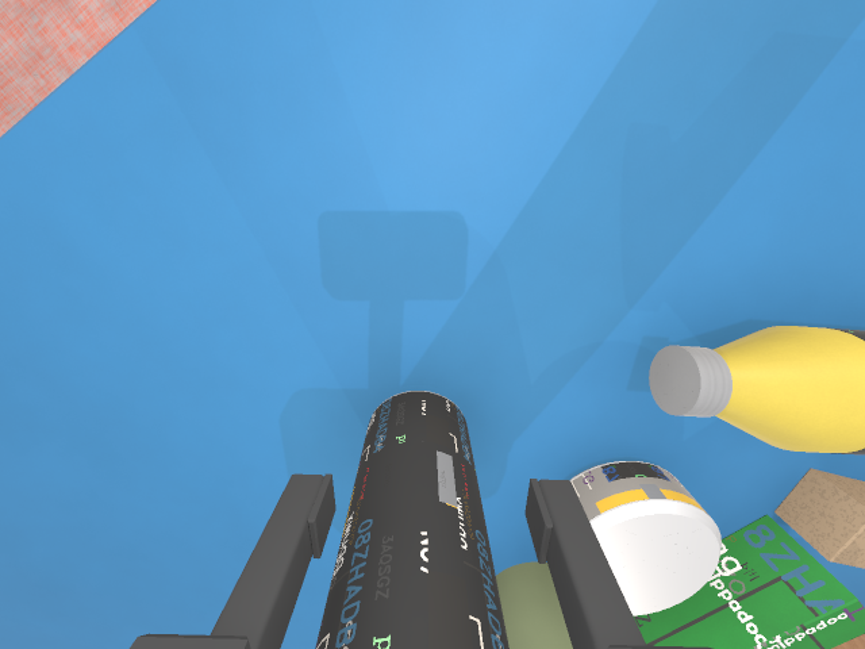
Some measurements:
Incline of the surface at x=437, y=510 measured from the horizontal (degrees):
90°
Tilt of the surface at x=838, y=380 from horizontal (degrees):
41°
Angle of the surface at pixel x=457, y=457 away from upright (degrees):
0°
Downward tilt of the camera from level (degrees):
69°
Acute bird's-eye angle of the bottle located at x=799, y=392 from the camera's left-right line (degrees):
5°
